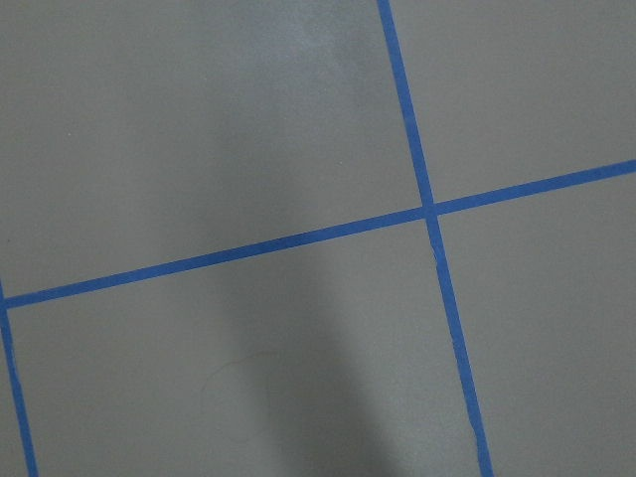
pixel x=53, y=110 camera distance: 16.6 inches
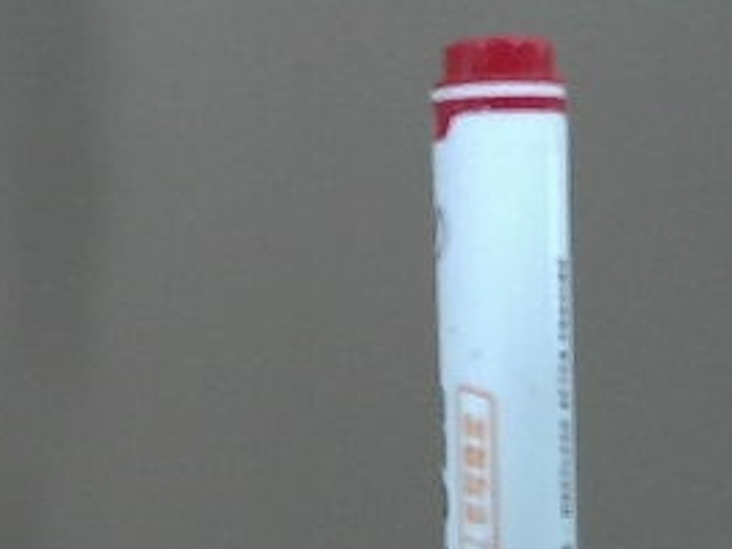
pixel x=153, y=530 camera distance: 11.8 inches
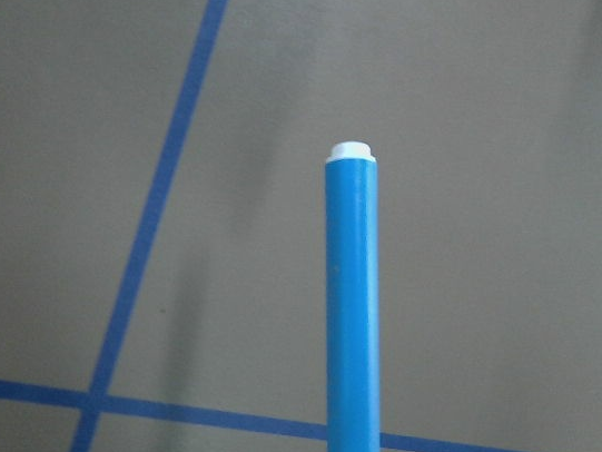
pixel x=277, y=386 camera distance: 12.2 inches
